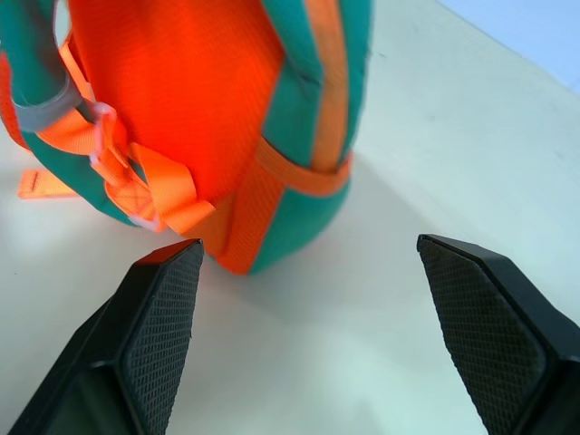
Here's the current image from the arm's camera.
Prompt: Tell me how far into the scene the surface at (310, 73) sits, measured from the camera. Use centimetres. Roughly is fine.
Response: ~11 cm

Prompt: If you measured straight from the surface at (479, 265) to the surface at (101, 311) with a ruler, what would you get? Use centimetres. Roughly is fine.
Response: ~8 cm

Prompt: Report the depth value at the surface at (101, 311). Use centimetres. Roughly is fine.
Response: ~7 cm

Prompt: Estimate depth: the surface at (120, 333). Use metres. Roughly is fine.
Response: ~0.06 m

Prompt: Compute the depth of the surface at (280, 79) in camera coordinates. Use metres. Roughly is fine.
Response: ~0.11 m

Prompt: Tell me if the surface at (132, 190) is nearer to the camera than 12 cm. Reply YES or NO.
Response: NO

